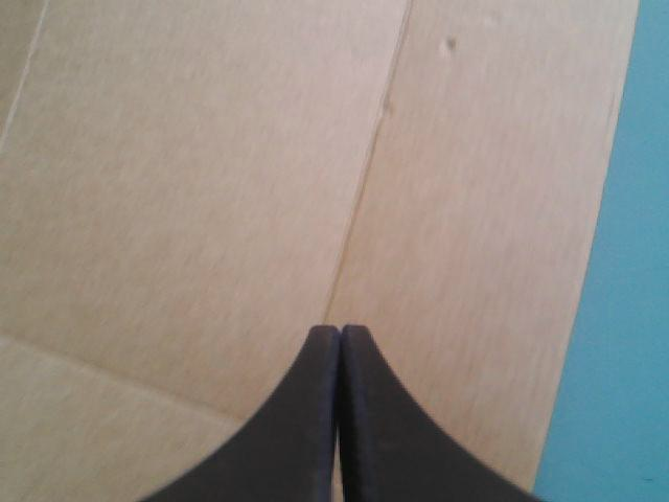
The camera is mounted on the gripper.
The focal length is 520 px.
Operator: If you measured straight from the point at <401, 449> to the point at <376, 416> with a ruler, what would you get? Tell me briefly.
Robot: The 3D distance between the point at <401, 449> and the point at <376, 416> comes to 0.009 metres.
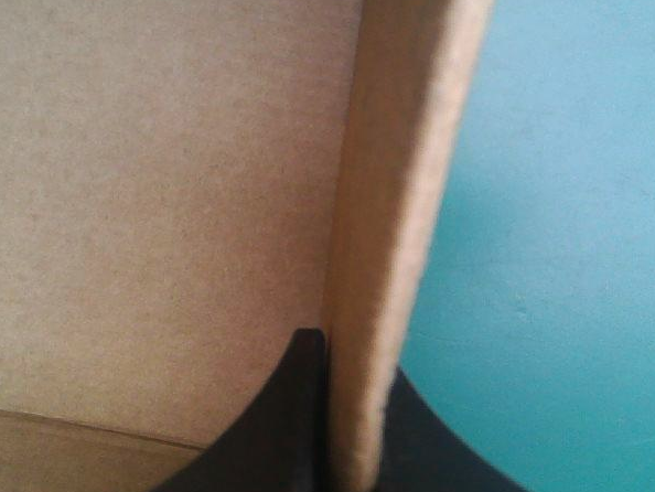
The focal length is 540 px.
Operator: If you measured straight from the point at <648, 145> to the point at <335, 166> with a ruler, what would you get? Tell me briefly.
Robot: The 3D distance between the point at <648, 145> and the point at <335, 166> comes to 0.086 metres.
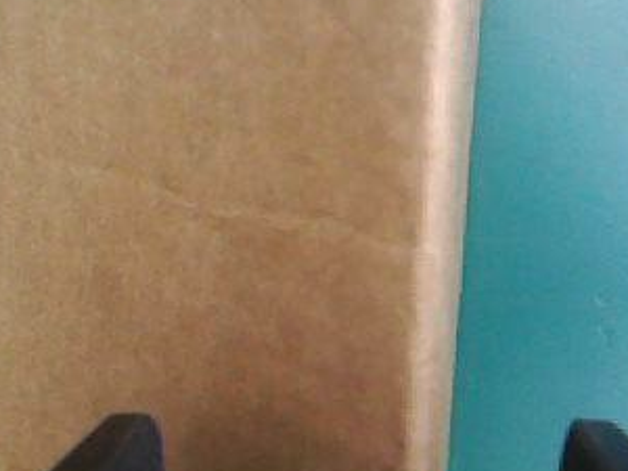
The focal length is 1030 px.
Operator: If you measured straight from the point at <434, 120> to the point at <610, 430> with a ruler, what would you get? Tell me briefly.
Robot: The 3D distance between the point at <434, 120> and the point at <610, 430> comes to 0.041 metres.
